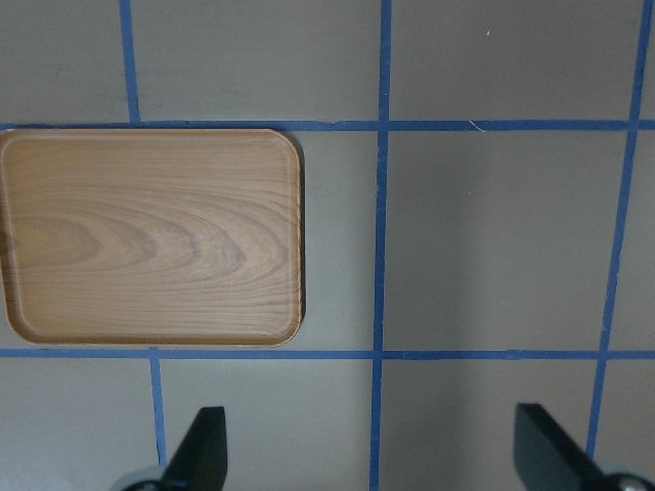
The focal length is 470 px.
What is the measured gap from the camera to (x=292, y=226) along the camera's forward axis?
0.480m

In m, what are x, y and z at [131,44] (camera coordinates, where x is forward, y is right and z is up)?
(0.447, -0.187, 0.191)

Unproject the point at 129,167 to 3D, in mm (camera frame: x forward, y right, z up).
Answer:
(470, -199, 79)

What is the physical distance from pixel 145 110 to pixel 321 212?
19.6 centimetres

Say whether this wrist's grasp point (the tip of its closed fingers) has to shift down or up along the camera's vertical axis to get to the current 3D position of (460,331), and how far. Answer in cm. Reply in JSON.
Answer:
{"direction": "down", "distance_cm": 3.2}

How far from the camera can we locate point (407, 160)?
0.467 meters

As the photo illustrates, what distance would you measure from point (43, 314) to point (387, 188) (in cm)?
38.4

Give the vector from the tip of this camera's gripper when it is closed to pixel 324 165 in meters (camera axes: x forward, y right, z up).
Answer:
(0.308, -0.018, 0.139)

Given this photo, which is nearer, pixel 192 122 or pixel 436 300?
pixel 192 122

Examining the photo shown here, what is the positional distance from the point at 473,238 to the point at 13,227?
468 millimetres

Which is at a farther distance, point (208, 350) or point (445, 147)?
point (208, 350)

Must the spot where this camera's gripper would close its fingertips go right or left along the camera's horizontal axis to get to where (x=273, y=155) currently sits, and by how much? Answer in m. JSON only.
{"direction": "left", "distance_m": 0.068}

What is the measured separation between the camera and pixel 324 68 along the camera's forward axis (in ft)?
1.476

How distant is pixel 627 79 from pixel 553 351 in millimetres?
281

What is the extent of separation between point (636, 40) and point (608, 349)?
12.20 inches

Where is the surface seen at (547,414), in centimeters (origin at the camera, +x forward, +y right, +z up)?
(13.6, 6.2, -4.8)

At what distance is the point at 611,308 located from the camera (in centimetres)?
49.6

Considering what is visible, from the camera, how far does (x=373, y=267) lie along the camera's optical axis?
490mm

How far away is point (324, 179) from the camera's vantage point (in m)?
0.471

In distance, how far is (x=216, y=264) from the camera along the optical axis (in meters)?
0.489

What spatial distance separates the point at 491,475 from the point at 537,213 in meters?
0.301

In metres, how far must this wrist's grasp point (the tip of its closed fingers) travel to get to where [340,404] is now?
0.381

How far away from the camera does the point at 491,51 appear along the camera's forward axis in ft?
1.460

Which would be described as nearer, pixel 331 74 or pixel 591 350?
pixel 331 74

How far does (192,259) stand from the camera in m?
0.488
